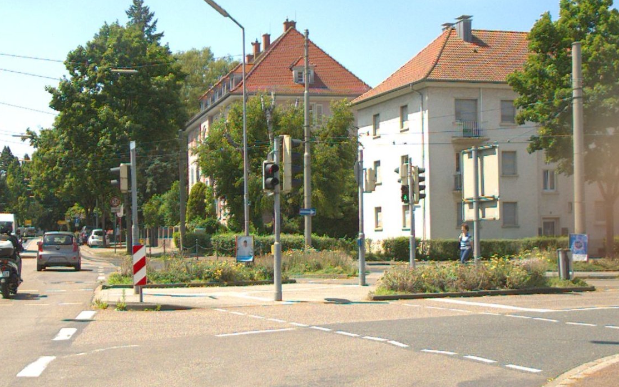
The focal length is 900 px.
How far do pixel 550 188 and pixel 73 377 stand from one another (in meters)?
50.5

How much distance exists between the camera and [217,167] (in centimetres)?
5405

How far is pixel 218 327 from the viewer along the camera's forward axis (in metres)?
13.8

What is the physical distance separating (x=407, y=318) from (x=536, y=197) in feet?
138

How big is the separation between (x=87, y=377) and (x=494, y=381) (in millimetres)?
4152

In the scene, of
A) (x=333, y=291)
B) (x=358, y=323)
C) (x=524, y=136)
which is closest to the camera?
(x=358, y=323)

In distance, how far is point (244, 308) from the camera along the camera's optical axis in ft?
56.4

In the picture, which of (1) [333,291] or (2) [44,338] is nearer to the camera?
(2) [44,338]

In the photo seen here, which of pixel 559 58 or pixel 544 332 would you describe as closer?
pixel 544 332

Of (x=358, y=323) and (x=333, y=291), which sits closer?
(x=358, y=323)

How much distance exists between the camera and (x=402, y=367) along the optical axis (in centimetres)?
1003

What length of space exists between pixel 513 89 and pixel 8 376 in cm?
3966

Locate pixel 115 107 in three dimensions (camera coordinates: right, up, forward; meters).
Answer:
(-11.29, 4.79, 51.77)

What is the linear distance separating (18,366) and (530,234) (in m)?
48.4

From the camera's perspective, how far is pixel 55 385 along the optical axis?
851 cm

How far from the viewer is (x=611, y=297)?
20743 mm

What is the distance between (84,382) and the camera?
8.79 metres

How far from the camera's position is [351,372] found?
9649 mm

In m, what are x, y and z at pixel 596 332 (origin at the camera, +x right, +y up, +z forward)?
(4.22, -1.96, 13.56)

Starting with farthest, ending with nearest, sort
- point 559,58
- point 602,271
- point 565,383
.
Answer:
1. point 559,58
2. point 602,271
3. point 565,383

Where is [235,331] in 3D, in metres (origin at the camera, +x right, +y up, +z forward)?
(-1.09, -1.95, 13.24)

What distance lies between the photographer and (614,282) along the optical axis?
85.5 ft

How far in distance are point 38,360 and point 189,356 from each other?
1.77 metres
